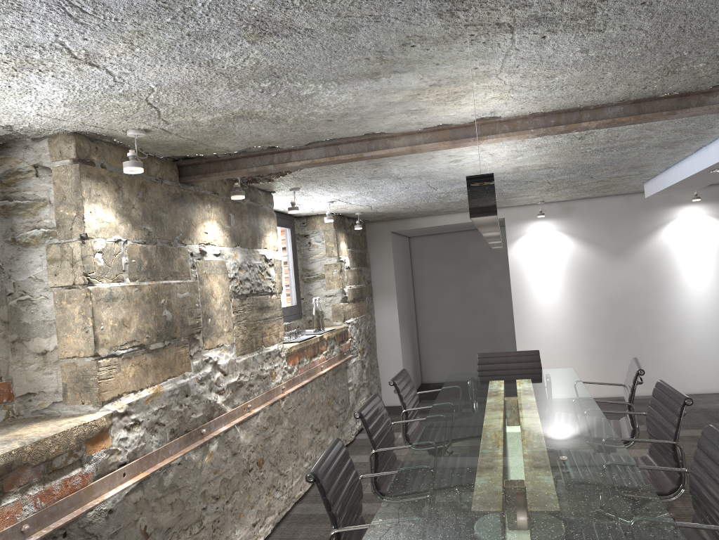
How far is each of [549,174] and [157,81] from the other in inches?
136

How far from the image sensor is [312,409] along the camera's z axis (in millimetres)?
4752

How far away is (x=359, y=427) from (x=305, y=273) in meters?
1.59

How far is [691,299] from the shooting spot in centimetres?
649

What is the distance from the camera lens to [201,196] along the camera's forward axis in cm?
331

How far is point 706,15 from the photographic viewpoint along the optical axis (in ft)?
5.80

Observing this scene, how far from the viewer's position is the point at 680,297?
21.4 feet

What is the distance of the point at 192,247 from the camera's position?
10.4 feet

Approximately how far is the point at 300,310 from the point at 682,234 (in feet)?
13.3

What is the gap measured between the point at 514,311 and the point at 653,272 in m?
1.49

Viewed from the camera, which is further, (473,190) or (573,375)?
(573,375)

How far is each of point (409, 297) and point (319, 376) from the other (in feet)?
11.0

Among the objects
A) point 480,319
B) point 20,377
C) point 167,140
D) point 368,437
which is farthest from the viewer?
point 480,319

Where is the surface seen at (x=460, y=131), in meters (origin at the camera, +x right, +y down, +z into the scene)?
(0.46, -0.63, 2.84)

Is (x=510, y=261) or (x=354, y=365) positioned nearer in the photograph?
(x=354, y=365)

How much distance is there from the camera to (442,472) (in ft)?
8.04

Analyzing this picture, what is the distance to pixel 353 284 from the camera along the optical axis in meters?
6.40

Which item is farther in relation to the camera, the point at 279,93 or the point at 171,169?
the point at 171,169

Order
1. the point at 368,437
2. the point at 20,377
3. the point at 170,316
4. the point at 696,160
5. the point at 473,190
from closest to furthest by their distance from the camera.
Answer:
the point at 473,190 < the point at 20,377 < the point at 170,316 < the point at 368,437 < the point at 696,160

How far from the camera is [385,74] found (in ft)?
6.66

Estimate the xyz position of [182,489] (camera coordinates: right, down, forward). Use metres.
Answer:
(-0.80, 0.99, 2.83)

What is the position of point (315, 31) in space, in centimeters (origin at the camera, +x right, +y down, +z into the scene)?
(-12, -63, 164)

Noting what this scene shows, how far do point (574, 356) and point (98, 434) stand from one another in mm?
5548
